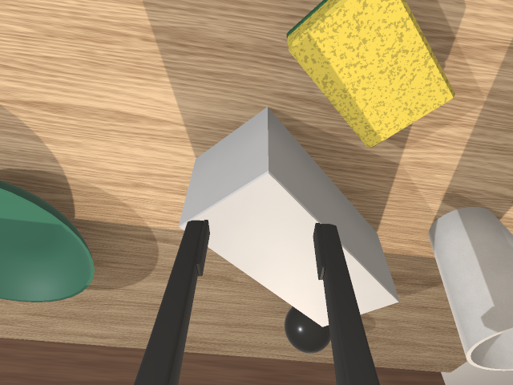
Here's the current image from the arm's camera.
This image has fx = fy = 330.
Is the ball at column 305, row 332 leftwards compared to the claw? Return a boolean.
false
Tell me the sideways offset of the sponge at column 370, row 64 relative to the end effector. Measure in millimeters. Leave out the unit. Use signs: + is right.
59
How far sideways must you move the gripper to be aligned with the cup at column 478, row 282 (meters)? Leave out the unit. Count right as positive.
0.158
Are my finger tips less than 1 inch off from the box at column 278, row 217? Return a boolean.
false
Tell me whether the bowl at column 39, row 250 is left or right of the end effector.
left
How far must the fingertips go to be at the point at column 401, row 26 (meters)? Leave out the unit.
0.128
